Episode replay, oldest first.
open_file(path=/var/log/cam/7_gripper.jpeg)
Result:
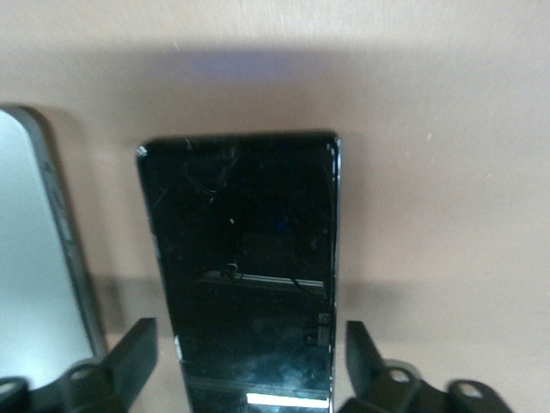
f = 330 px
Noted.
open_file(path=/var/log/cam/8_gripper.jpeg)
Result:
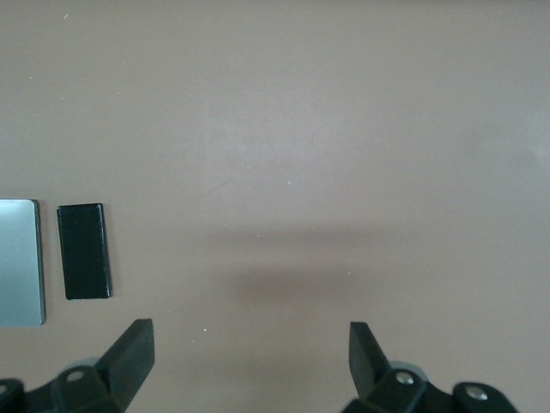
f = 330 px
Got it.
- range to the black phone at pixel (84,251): 540mm.
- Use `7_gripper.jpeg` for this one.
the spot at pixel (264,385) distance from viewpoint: 154mm.
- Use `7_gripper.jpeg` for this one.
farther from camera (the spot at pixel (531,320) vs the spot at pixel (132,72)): The spot at pixel (531,320).
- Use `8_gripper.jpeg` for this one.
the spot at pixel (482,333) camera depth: 560mm.
